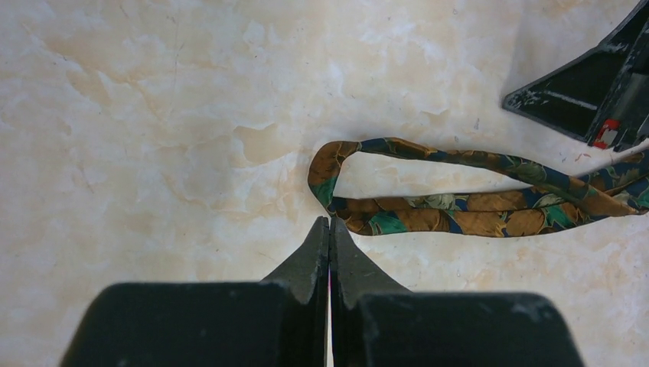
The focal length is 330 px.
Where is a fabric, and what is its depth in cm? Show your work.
Location: (566, 202)
Edges: (477, 235), (478, 150)
Size in pixels = sqrt((478 - 477)^2 + (235 - 150)^2) = 85 px
Actual size ≈ 7.3 cm
Depth = focal length * actual size / size in pixels = 330 * 7.3 / 85 = 28.3 cm
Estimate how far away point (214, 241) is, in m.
0.233
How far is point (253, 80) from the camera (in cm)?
23.7
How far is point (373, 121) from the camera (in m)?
0.264
